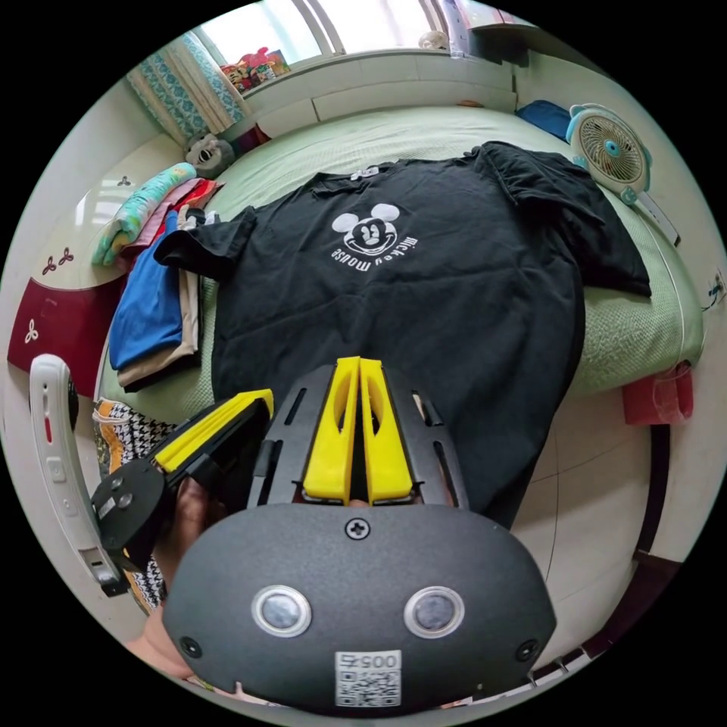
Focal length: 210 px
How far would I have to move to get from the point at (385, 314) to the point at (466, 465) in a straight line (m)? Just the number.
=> 0.186
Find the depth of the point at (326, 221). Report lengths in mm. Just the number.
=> 324
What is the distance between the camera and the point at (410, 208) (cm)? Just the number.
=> 28.9
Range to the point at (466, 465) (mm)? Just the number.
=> 183
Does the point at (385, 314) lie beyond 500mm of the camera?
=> No.
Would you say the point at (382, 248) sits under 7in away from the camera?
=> No.
